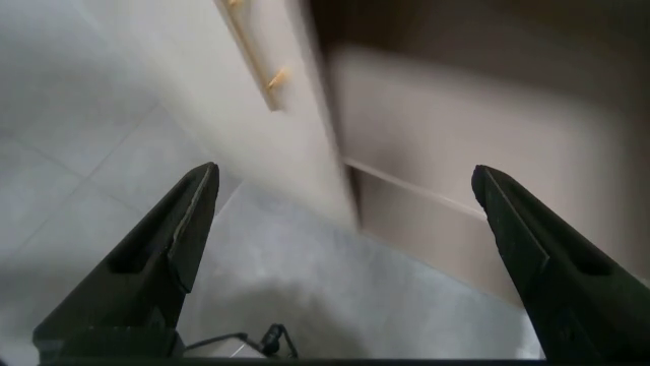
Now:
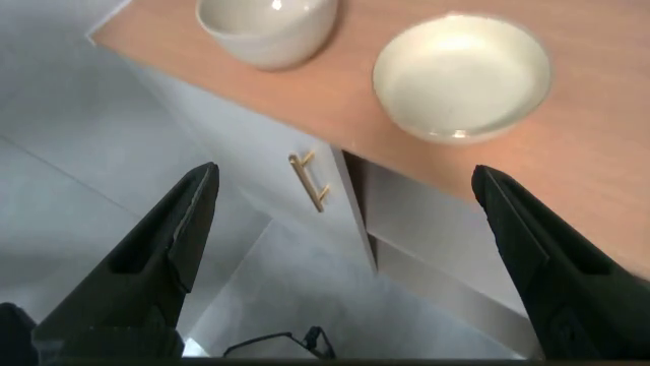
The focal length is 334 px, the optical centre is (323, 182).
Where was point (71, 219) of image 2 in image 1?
out of view
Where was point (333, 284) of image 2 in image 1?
[311, 251]
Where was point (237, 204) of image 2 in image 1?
[197, 159]
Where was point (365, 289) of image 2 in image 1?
[347, 255]
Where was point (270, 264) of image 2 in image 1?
[239, 232]
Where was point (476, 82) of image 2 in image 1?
out of view
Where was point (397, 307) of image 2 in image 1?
[385, 274]
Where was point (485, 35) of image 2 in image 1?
out of view
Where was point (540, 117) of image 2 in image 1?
out of view
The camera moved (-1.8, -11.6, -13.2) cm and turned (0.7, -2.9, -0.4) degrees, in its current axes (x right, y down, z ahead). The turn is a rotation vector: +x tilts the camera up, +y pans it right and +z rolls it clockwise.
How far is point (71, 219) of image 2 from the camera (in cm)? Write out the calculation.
In image 1: out of view, so can't triangulate
Estimated depth ≈ 62.1 cm
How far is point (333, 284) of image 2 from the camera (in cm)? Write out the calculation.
In image 1: (311, 251)
Lens distortion: small
Without the rotation = (311, 251) rotated by (-0.7, 2.9, 0.4) degrees = (327, 255)
Shift in y = 255 - 284 = -29 px
Pixels from centre = 255 - 182 = 73 px
Depth = (focal length × move down - pixels from centre × move ahead) / shift = (334 × (-11.6) - 73 × (-13.2)) / (-29) = (-3874.4 - (-963.6)) / (-29) = -2910.8 / (-29) = 100.4 cm
